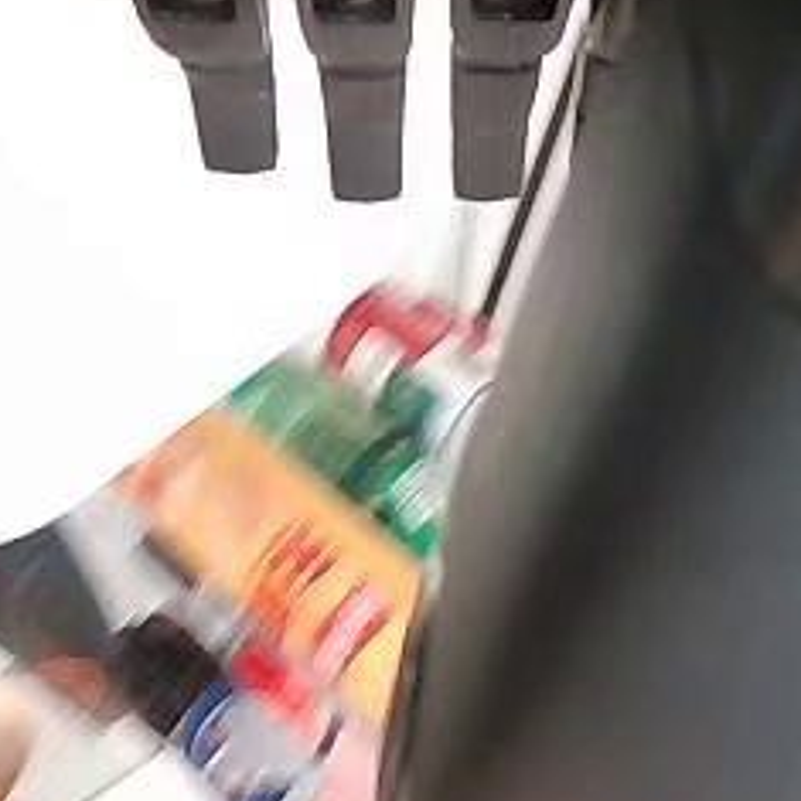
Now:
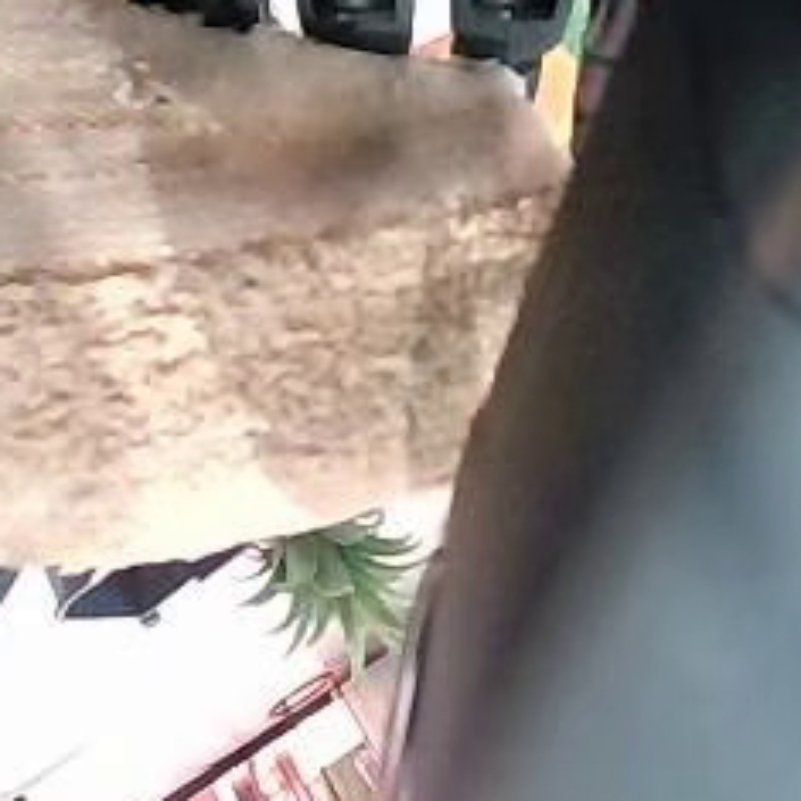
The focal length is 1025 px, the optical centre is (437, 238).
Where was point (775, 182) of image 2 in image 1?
on the gripper
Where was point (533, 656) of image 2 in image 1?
on the gripper
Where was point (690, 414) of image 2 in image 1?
on the gripper
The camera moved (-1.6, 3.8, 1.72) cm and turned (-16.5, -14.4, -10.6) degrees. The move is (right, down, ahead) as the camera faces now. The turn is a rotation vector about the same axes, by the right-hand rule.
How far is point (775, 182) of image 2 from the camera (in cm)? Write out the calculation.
In image 1: it moves with the camera, so can't triangulate
Depth ≈ 5.1 cm
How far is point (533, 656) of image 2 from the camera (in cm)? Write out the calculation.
In image 1: it moves with the camera, so can't triangulate
Depth ≈ 7.4 cm
